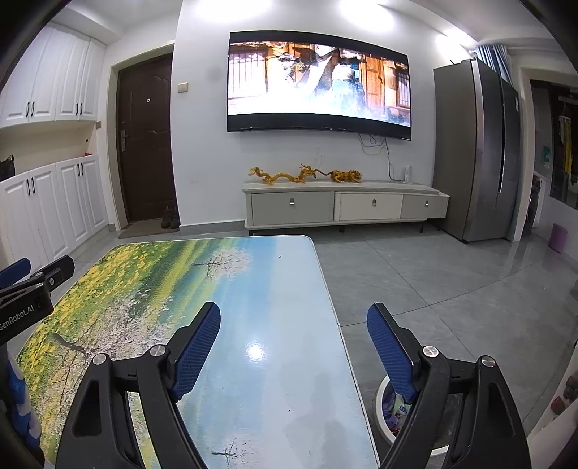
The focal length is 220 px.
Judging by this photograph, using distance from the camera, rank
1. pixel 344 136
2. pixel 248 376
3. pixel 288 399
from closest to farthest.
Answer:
pixel 288 399 < pixel 248 376 < pixel 344 136

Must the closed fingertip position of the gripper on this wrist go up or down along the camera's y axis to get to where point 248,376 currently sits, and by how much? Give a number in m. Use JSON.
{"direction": "down", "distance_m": 0.106}

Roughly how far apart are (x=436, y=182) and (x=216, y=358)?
7.766 ft

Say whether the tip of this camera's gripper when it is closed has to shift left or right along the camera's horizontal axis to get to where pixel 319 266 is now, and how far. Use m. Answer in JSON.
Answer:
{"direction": "right", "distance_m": 0.047}

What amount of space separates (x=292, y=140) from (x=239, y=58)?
2.644 ft

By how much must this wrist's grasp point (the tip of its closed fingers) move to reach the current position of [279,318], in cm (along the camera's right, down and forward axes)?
(-2.0, 6.4, 17.0)

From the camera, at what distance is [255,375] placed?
0.700 feet

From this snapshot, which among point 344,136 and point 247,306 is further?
point 344,136

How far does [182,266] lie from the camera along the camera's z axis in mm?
425

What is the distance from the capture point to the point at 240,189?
170.2 cm

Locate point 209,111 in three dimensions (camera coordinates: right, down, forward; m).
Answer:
(-0.641, -1.031, 1.388)

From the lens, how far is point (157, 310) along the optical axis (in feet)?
0.976

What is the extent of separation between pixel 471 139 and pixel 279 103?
1629 mm

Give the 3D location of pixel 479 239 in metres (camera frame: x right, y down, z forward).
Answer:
(1.780, -0.069, 1.586)

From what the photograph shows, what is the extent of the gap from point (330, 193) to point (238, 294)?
4.308ft

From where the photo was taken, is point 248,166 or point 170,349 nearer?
point 170,349

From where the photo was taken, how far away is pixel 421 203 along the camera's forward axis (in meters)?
1.678

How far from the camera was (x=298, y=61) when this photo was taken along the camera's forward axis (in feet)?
4.096

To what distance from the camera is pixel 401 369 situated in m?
0.070

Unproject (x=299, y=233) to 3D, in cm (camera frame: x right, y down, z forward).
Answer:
(4.4, -10.2, 175.9)

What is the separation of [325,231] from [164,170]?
1842 millimetres

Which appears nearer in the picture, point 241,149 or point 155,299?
point 155,299

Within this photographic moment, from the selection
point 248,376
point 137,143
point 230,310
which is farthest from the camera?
point 137,143

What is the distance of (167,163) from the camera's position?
2025 millimetres

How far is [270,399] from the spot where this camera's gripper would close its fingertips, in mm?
134

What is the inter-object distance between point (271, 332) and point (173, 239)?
5.826 feet

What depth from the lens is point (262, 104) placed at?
1374 mm
